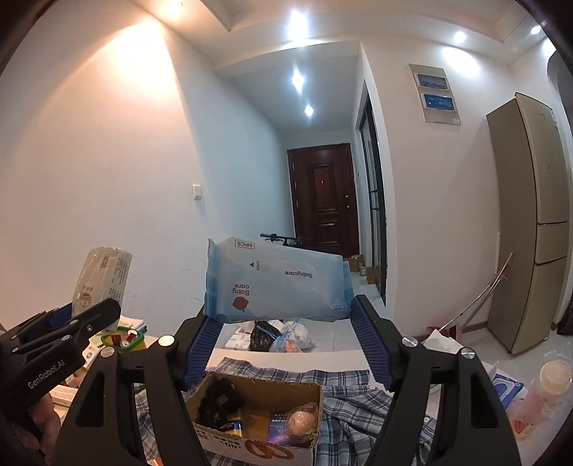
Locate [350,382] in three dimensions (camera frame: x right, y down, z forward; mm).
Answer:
(141, 309, 388)

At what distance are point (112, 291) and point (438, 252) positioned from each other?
1643 mm

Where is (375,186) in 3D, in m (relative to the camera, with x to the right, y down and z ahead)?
(1.066, -0.628, 2.400)

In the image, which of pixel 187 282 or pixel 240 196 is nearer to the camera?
pixel 187 282

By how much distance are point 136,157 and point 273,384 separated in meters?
1.081

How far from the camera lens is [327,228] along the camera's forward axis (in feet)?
13.404

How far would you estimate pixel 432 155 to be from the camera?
3.822 feet

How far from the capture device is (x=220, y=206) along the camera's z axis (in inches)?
64.32

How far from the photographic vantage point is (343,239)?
4038mm

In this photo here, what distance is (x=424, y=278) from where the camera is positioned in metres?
1.307

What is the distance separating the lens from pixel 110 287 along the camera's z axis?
0.136m

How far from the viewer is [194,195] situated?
4.323ft

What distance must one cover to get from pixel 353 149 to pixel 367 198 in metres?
1.147

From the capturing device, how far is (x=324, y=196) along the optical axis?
4010 mm

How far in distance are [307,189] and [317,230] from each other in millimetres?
792

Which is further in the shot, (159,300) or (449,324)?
(449,324)

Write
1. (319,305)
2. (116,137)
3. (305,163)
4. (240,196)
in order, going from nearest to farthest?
(319,305), (116,137), (240,196), (305,163)
